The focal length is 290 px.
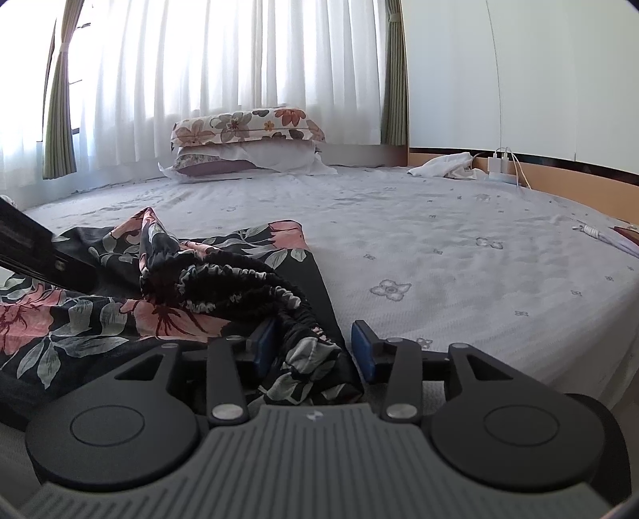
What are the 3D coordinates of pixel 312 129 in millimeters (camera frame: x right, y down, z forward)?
(-14, -555, 1266)

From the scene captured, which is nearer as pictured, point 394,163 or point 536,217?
point 536,217

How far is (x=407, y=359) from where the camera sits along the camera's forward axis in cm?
8.1

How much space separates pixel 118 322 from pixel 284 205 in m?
0.475

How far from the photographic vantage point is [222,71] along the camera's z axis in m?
1.478

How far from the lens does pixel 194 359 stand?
0.270ft

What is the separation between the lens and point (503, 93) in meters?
0.901

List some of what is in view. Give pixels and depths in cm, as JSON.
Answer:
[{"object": "pants", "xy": [119, 302], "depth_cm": 14.4}, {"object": "curtain", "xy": [239, 60], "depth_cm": 147.2}, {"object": "grey bedsheet", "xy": [459, 260], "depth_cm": 27.9}, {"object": "gathered elastic waistband", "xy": [247, 279], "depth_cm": 14.7}]

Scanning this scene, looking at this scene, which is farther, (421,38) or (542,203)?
(421,38)

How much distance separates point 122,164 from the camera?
59.57 inches

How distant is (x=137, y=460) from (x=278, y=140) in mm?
1354

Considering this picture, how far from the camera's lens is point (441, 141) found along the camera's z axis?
1373 millimetres

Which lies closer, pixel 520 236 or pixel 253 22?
pixel 520 236

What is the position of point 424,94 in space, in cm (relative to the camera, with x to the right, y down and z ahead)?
(61.4, -89.5, 144.2)

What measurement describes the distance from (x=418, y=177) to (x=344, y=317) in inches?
40.13

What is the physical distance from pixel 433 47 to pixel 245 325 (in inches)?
67.95

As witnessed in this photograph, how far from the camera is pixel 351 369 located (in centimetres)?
10.9

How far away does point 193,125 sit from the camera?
117.1 cm
